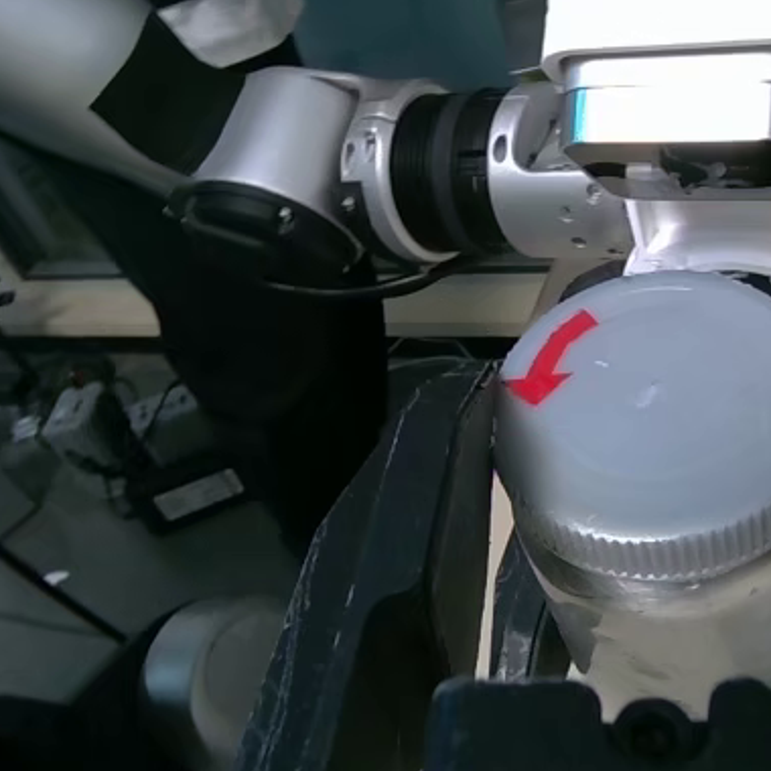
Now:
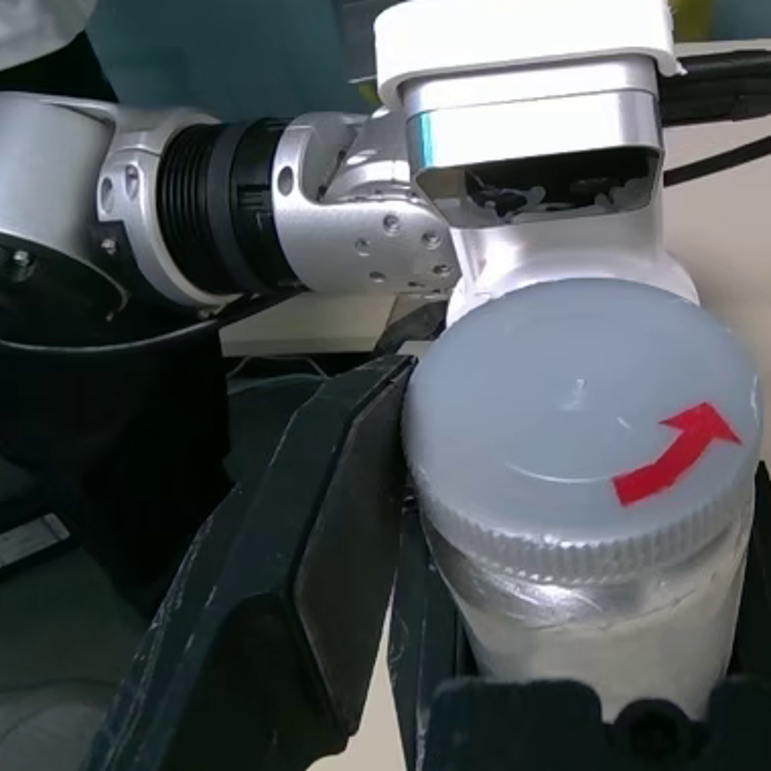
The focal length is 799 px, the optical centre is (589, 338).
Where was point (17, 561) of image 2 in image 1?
[201, 508]
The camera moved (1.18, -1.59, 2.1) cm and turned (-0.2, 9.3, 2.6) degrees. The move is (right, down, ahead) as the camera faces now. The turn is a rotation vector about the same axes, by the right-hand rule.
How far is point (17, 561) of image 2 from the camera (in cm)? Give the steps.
Match in image 1: (201, 508)
Lens distortion: too large to triangulate
Depth ≈ 98.9 cm
